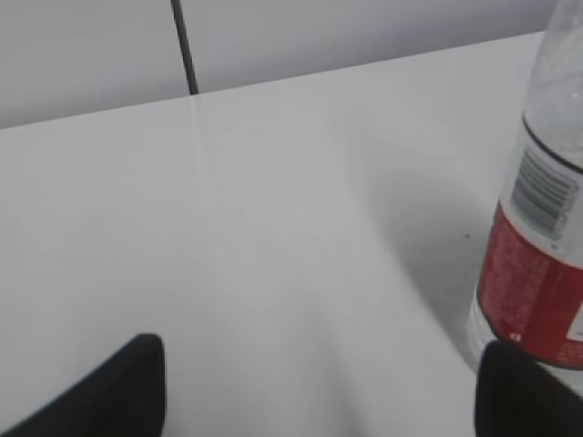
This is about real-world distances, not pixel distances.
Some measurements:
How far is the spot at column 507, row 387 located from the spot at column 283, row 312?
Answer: 17.6 cm
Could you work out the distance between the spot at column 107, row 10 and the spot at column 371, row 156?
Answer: 20.5 cm
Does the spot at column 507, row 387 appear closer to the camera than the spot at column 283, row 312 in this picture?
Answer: yes
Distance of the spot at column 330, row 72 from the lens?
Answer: 45.3 cm
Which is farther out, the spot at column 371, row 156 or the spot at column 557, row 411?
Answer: the spot at column 371, row 156
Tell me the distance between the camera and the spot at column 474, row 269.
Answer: 28.5 cm
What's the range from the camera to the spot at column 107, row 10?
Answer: 38.9 cm
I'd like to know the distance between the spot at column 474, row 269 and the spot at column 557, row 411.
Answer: 20.4 cm
